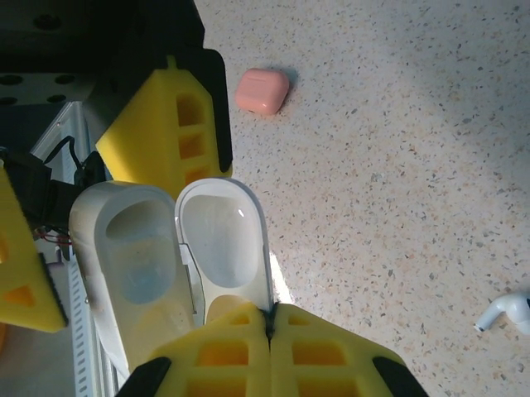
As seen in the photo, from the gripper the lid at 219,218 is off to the left.
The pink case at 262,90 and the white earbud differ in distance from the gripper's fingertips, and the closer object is the white earbud.
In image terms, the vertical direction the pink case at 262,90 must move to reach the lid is down.
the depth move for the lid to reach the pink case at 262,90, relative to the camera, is farther
